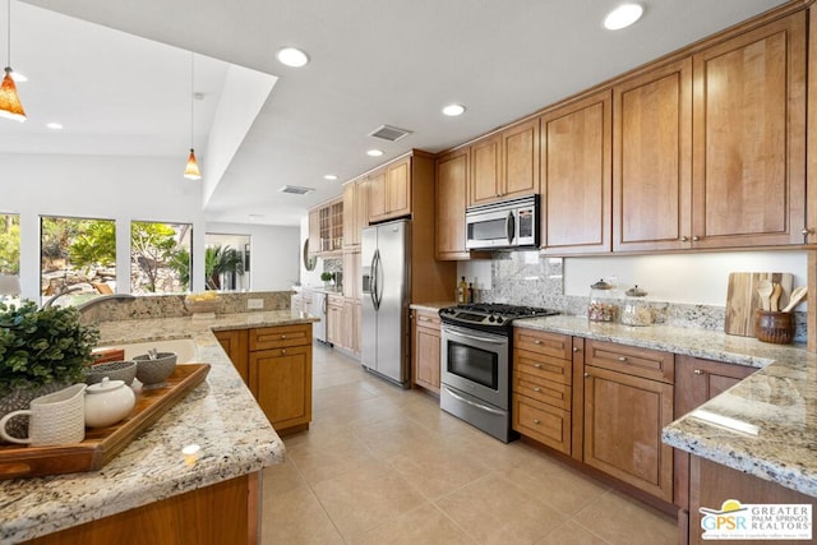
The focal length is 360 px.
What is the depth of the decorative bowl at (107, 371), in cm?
96.8
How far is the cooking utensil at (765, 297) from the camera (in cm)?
193.2
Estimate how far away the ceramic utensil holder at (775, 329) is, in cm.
181.8
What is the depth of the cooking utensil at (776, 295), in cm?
188.9
